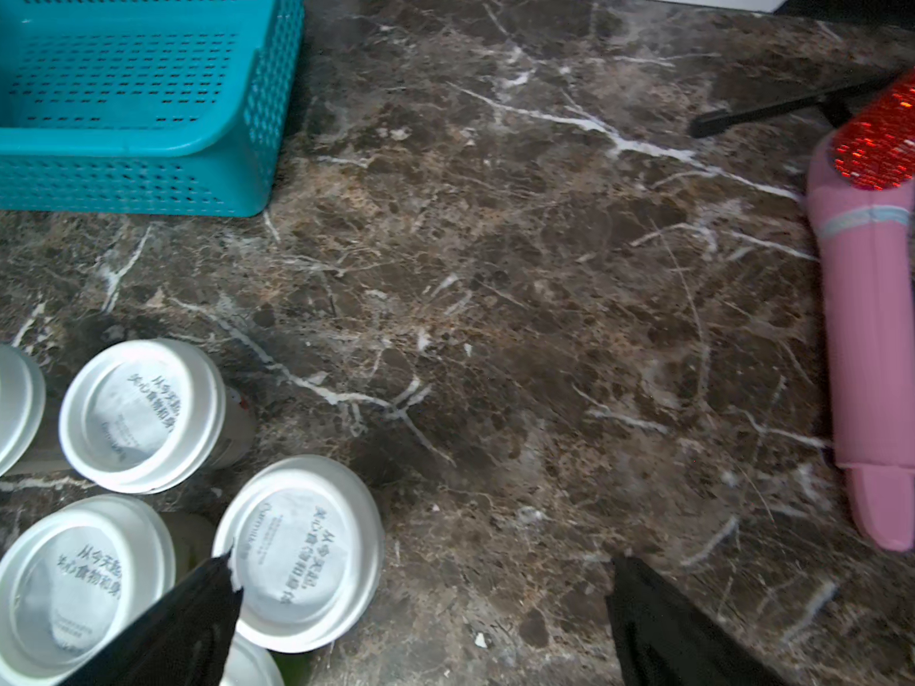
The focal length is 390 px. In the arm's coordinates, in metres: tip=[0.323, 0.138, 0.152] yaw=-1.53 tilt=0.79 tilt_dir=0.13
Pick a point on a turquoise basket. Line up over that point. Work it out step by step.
Turquoise basket: at (123, 103)
Going straight down, the gripper lands at: (440, 525)
Offset right in the picture ≈ -0.270 m
Offset up in the picture ≈ 0.313 m
Picture right, in the arm's axes = (cos(yaw), sin(yaw)) = (cos(-1.53), sin(-1.53)) = (0.041, -0.999)
Picture up, in the arm's axes = (-sin(yaw), cos(yaw)) = (0.999, 0.041)
Move = offset right * picture right + offset up * picture up = -0.270 * (0.041, -0.999) + 0.313 * (0.999, 0.041) = (0.302, 0.283) m
New position = tip + move = (0.323, 0.138) + (0.302, 0.283) = (0.625, 0.421) m
Distance to move = sqrt(0.302^2 + 0.283^2) = 0.414 m
Already lined up (within 0.02 m)? 0.414 >= 0.02, so no
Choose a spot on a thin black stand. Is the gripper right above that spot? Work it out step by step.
Thin black stand: at (714, 122)
Going straight down, the gripper lands at: (440, 525)
Offset right in the picture ≈ 0.202 m
Offset up in the picture ≈ 0.255 m
Picture right, in the arm's axes = (cos(yaw), sin(yaw)) = (cos(-1.53), sin(-1.53)) = (0.041, -0.999)
Picture up, in the arm's axes = (-sin(yaw), cos(yaw)) = (0.999, 0.041)
Move = offset right * picture right + offset up * picture up = 0.202 * (0.041, -0.999) + 0.255 * (0.999, 0.041) = (0.263, -0.191) m
New position = tip + move = (0.323, 0.138) + (0.263, -0.191) = (0.586, -0.053) m
Distance to move = sqrt(0.263^2 + (-0.191)^2) = 0.325 m
Lined up (within 0.02 m)? 0.325 >= 0.02, so no
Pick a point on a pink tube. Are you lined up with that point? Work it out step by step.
Pink tube: at (859, 220)
Going straight down, the gripper lands at: (440, 525)
Offset right in the picture ≈ 0.252 m
Offset up in the picture ≈ 0.163 m
Picture right, in the arm's axes = (cos(yaw), sin(yaw)) = (cos(-1.53), sin(-1.53)) = (0.041, -0.999)
Picture up, in the arm's axes = (-sin(yaw), cos(yaw)) = (0.999, 0.041)
Move = offset right * picture right + offset up * picture up = 0.252 * (0.041, -0.999) + 0.163 * (0.999, 0.041) = (0.173, -0.245) m
New position = tip + move = (0.323, 0.138) + (0.173, -0.245) = (0.496, -0.107) m
Distance to move = sqrt(0.173^2 + (-0.245)^2) = 0.300 m
Lined up (within 0.02 m)? 0.300 >= 0.02, so no
